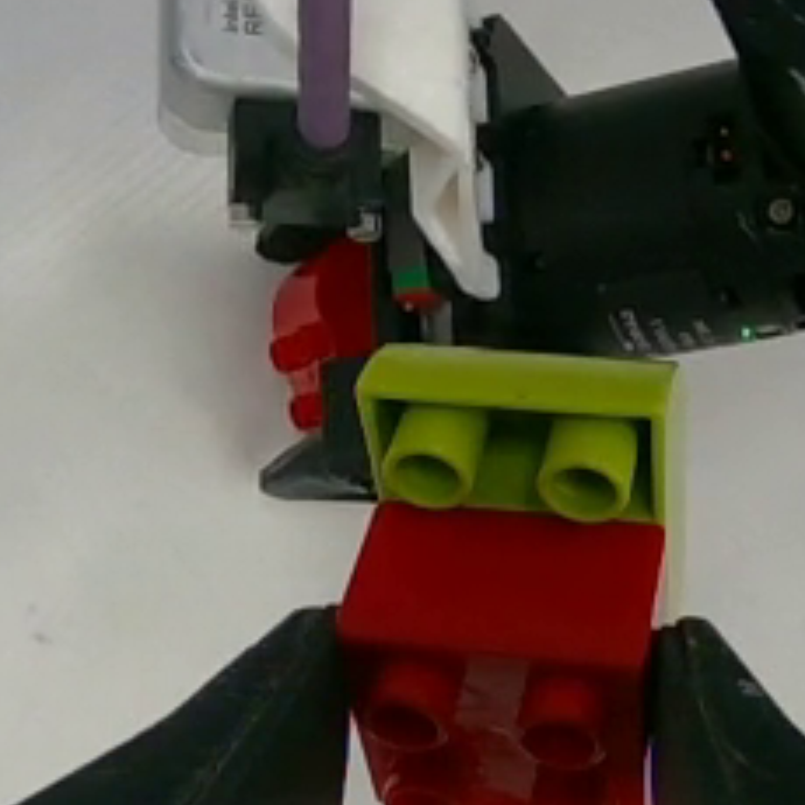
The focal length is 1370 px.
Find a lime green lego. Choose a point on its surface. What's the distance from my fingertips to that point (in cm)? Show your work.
Where the fingertips would meet: at (487, 647), depth ~ 14.9 cm
Lime green lego: at (470, 432), depth ~ 13.9 cm
Forward = object depth - fingertip depth = 13.9 - 14.9 = -1.0 cm
Right of the fingertips ~ -0.1 cm
Down from the fingertips ~ -2.3 cm
Total distance = sqrt(forward**2 + right**2 + down**2) = sqrt((-1.0)**2 + (-0.1)**2 + (-2.3)**2) = 2.5 cm
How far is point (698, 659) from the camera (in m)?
0.126
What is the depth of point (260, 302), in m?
0.372
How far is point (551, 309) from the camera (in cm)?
26.8
